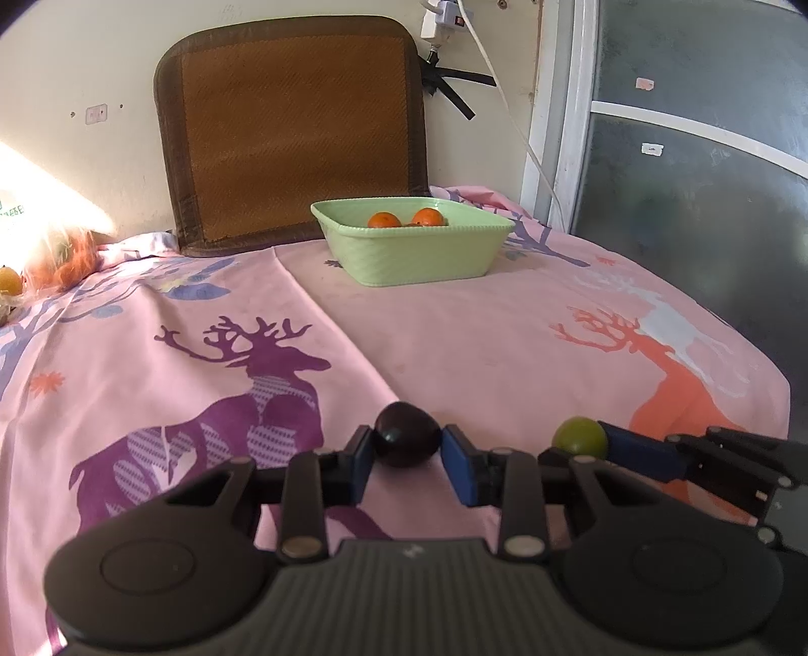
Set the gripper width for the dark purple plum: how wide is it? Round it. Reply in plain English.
Around 3 cm, I'd say.
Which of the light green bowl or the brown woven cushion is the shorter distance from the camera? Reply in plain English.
The light green bowl, it seems.
